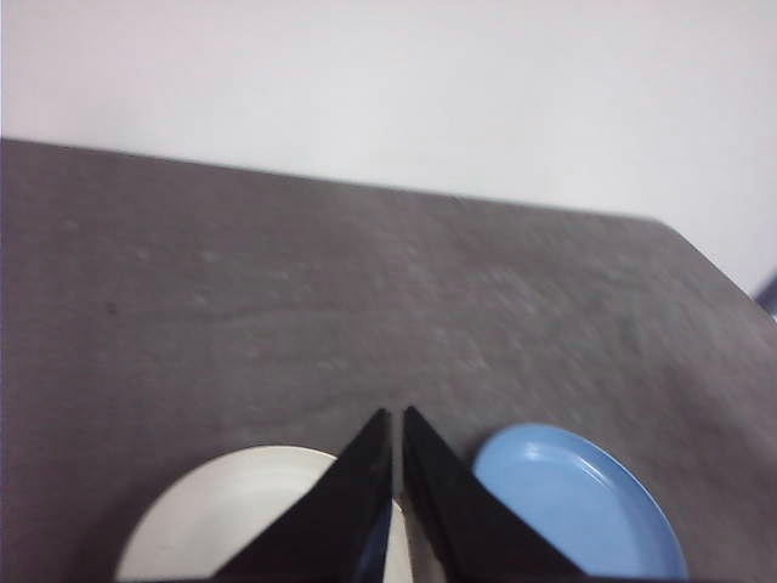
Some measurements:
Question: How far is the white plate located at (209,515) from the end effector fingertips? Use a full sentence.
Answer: From the end effector fingertips to the white plate located at (209,515) it is 327mm.

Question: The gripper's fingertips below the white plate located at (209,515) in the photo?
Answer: No.

